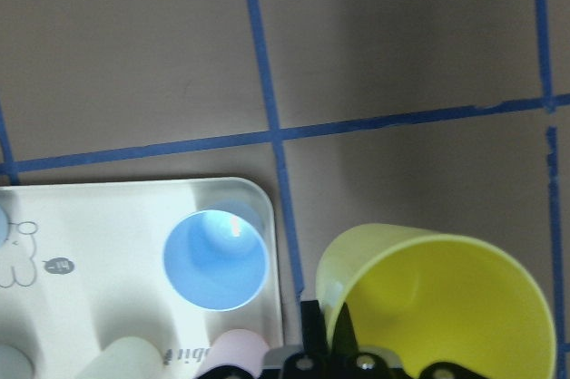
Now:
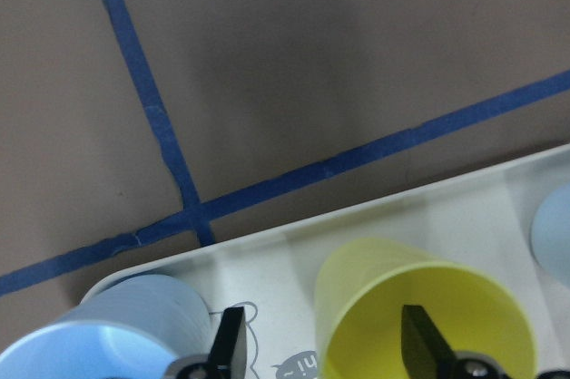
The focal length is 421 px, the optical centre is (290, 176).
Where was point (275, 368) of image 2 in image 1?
[44, 262]
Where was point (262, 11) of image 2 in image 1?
[61, 60]
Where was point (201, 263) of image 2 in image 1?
[8, 194]
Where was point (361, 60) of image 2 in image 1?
[116, 99]
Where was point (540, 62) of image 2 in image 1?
[227, 122]
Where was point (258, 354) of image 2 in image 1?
[35, 252]
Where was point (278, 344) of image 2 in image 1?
[46, 250]
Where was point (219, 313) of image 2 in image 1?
[14, 224]
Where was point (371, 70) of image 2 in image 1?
[121, 106]
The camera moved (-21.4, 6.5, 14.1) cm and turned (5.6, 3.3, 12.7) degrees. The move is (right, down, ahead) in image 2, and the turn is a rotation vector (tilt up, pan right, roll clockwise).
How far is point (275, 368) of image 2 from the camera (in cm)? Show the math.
Match in image 1: (44, 262)
Lens distortion: small
With the camera's turn undone = (44, 262) rotated by (-5.6, -3.3, -12.7) degrees = (34, 369)
Parallax in x = 34 - 275 = -241 px
Pixels from centre = 34 - 290 = -256 px
Depth = (focal length · move right - pixels from centre · move ahead) / parallax = (421 · (-21.4) - (-256) · 14.1) / (-241) = (-9009.4 - (-3609.6)) / (-241) = -5399.8 / (-241) = 22.4 cm
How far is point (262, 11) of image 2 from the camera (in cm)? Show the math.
Match in image 1: (61, 60)
Lens distortion: small
With the camera's turn undone = (61, 60) rotated by (-5.6, -3.3, -12.7) degrees = (17, 156)
Parallax in x = 17 - 262 = -245 px
Pixels from centre = 17 - 290 = -273 px
Depth = (focal length · move right - pixels from centre · move ahead) / parallax = (421 · (-21.4) - (-273) · 14.1) / (-245) = (-9009.4 - (-3849.3)) / (-245) = -5160.1 / (-245) = 21.1 cm
